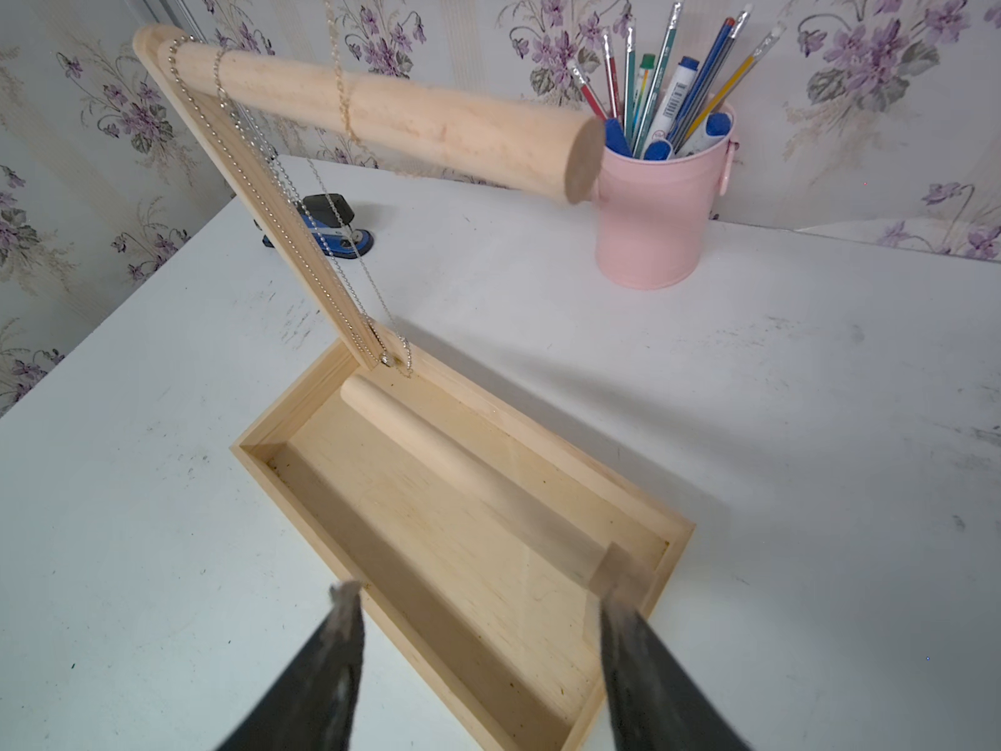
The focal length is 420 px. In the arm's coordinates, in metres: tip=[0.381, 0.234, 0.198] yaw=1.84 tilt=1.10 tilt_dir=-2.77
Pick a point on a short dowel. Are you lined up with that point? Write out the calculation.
Short dowel: pixel (526, 517)
Where the gripper would land if it went straight down: (541, 667)
Error right in the picture ≈ 0.009 m, after correcting for the viewing angle (in raw pixels, the point is left of the landing spot)
Error up in the picture ≈ 0.034 m
Picture right, in the arm's axes = (cos(yaw), sin(yaw)) = (cos(1.84), sin(1.84)) = (-0.266, 0.964)
Picture up, in the arm's axes = (-sin(yaw), cos(yaw)) = (-0.964, -0.266)
Move = error right · picture right + error up · picture up = 0.009 · (-0.266, 0.964) + 0.034 · (-0.964, -0.266) = (-0.035, 0.000) m
New position = tip + move = (0.381, 0.234) + (-0.035, 0.000) = (0.346, 0.234) m
Length of the move = √((-0.035)² + 0.000²) = 0.035 m
Lined up (within 0.02 m)? 0.035 ≥ 0.02, so no
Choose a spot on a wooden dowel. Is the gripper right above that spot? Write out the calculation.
Wooden dowel: pixel (530, 147)
Where the gripper would land if it went straight down: (541, 667)
Error right in the picture ≈ 0.023 m, after correcting for the viewing angle (in raw pixels, the point is left of the landing spot)
Error up in the picture ≈ 0.079 m
Picture right, in the arm's axes = (cos(yaw), sin(yaw)) = (cos(1.84), sin(1.84)) = (-0.266, 0.964)
Picture up, in the arm's axes = (-sin(yaw), cos(yaw)) = (-0.964, -0.266)
Move = error right · picture right + error up · picture up = 0.023 · (-0.266, 0.964) + 0.079 · (-0.964, -0.266) = (-0.082, 0.001) m
New position = tip + move = (0.381, 0.234) + (-0.082, 0.001) = (0.299, 0.235) m
Length of the move = √((-0.082)² + 0.001²) = 0.082 m
Lined up (within 0.02 m)? 0.082 ≥ 0.02, so no
